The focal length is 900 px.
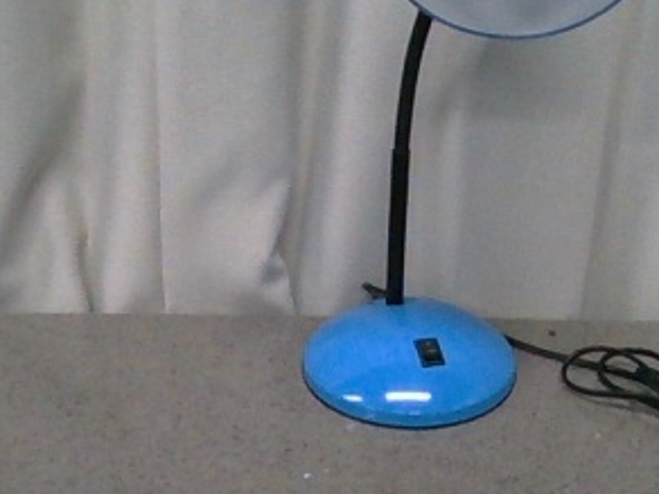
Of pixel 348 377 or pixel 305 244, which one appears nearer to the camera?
pixel 348 377

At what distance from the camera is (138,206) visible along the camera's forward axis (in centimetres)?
65.2

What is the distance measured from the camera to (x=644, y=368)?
0.570m

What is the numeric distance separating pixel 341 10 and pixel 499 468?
30.2cm

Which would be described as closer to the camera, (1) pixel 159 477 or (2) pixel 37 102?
(1) pixel 159 477

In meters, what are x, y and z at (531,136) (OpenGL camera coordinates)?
(0.134, 0.072, -0.610)

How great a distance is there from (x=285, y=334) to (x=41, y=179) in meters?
0.207

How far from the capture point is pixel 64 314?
26.24 inches

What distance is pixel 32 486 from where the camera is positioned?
48.2cm

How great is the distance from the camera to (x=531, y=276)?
651 mm

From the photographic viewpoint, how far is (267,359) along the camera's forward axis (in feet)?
1.992

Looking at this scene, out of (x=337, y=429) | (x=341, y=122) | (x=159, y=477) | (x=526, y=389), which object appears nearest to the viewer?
(x=159, y=477)

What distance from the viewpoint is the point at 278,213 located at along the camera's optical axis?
2.063ft

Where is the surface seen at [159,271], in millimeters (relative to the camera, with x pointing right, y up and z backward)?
(-125, -19, -665)

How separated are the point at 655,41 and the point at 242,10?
0.265 m

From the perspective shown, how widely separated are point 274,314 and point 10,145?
217mm

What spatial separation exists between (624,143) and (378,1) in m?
0.194

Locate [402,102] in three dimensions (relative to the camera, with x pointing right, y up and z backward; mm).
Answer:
(44, 86, -558)

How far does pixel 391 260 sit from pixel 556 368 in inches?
5.15

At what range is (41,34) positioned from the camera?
0.607 m

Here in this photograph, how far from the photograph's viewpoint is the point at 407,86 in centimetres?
55.5

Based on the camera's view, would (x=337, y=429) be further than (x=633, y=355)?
No

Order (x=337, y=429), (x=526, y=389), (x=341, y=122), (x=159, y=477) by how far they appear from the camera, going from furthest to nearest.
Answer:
(x=341, y=122) > (x=526, y=389) > (x=337, y=429) > (x=159, y=477)
